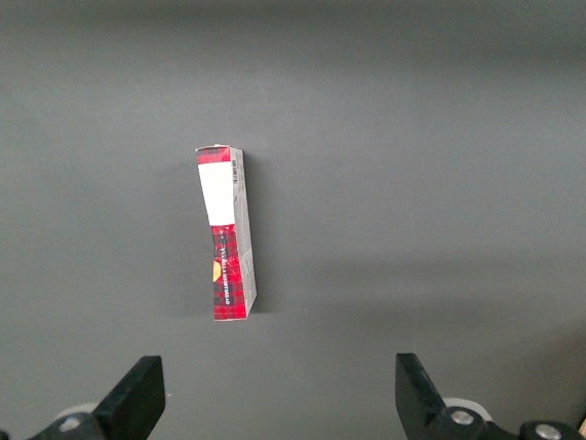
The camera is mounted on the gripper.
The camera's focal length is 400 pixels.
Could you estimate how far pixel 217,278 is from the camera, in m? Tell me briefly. From where the picture was taken, pixel 217,278 is about 0.486 meters away.
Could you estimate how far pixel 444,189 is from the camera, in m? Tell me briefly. From where the picture was taken, pixel 444,189 is about 0.519 meters away.
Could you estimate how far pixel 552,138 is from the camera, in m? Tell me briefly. From where the picture was taken, pixel 552,138 is about 0.505 meters away.
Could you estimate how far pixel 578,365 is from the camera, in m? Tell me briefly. From where the picture was taken, pixel 578,365 is about 0.559 meters away.
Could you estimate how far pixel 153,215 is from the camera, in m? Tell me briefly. From where the picture was taken, pixel 153,215 is about 0.537 meters away.
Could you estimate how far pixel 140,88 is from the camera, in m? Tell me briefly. From where the picture was taken, pixel 140,88 is about 0.510 meters away.
